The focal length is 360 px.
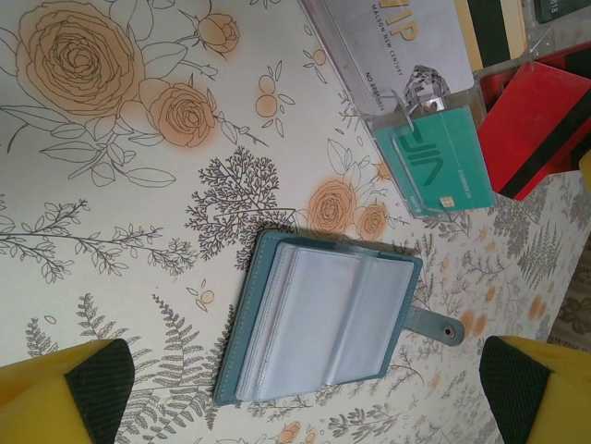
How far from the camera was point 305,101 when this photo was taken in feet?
0.637

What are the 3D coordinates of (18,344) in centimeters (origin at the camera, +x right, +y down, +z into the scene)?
(-11.0, 4.8, 14.0)

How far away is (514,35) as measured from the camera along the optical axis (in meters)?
0.173

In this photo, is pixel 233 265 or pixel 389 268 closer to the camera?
pixel 233 265

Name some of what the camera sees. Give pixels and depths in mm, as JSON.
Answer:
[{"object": "chip", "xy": [447, 202], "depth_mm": 253}, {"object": "silver-white card", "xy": [406, 46], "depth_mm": 177}, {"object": "slate-blue folding card holder", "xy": [323, 324], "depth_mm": 227}, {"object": "floral tabletop", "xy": [138, 185], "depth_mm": 153}]

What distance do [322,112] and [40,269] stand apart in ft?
0.505

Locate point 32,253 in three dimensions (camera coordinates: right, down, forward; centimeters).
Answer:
(-10.1, 1.2, 13.6)

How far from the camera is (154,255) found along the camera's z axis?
0.539 feet

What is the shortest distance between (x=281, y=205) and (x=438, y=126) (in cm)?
10.2

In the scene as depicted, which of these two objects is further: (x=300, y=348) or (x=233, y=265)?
(x=300, y=348)

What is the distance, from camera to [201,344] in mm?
192

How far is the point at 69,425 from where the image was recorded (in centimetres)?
7.1

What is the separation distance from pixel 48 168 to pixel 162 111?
0.049 metres

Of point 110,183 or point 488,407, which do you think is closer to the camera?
point 110,183

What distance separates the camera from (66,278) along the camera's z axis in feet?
0.475

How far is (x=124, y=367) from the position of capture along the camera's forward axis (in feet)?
0.297

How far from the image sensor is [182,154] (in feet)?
0.528

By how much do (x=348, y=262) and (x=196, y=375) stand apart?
109 millimetres
